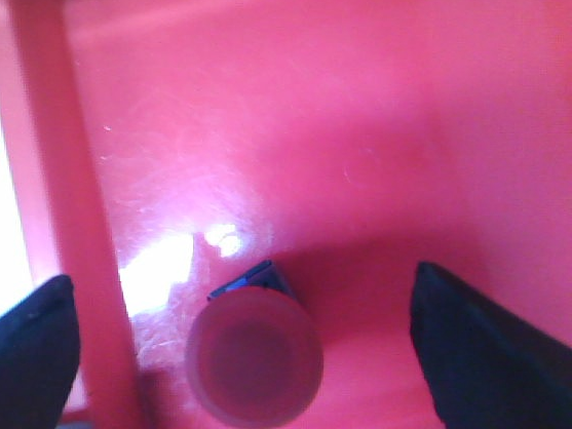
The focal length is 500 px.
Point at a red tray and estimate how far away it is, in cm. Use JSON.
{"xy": [326, 122], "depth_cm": 21.4}
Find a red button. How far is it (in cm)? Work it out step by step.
Pixel: (255, 358)
Edges: (194, 391), (311, 320)
Apparent size = sqrt((311 - 194)**2 + (391 - 320)**2) = 137 px
True size ~ 3.7 cm
Depth = focal length * true size / apparent size = 500 * 3.7 / 137 = 13.5 cm
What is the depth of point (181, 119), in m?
0.220
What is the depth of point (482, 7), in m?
0.211
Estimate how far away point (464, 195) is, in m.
0.208
